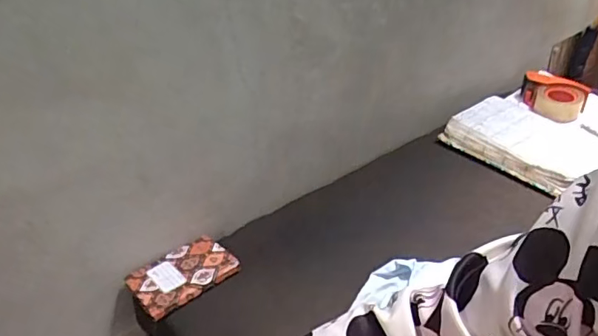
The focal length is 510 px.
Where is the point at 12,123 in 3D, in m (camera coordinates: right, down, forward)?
(-0.349, -0.054, 0.634)

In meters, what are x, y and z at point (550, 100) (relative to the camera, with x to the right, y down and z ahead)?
(0.566, -0.152, 1.131)

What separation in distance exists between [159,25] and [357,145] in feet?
1.637

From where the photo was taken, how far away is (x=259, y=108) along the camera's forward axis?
2.921 ft

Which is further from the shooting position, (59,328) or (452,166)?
(452,166)

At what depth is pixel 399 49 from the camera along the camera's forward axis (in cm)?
102.9

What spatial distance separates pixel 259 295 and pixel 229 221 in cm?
16.8

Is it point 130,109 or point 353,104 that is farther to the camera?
point 353,104

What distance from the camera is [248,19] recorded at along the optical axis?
0.775 metres

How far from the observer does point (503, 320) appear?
30.1 centimetres

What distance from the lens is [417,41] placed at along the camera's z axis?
1058 millimetres

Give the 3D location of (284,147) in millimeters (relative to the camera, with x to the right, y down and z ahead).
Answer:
(-28, -39, 958)

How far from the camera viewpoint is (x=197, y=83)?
2.604 feet

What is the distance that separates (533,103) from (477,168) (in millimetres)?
298

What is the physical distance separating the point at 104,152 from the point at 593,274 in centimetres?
63.4

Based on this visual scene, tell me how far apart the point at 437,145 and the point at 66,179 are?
2.294 ft

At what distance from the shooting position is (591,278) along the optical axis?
0.889 feet

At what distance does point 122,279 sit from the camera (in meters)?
0.823

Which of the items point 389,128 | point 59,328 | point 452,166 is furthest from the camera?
point 389,128

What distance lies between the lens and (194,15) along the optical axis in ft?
2.336

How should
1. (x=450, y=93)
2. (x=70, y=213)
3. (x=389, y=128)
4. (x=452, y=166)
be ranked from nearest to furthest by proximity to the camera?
(x=70, y=213) < (x=452, y=166) < (x=389, y=128) < (x=450, y=93)

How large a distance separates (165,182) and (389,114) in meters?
0.515

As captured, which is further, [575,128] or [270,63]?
[575,128]
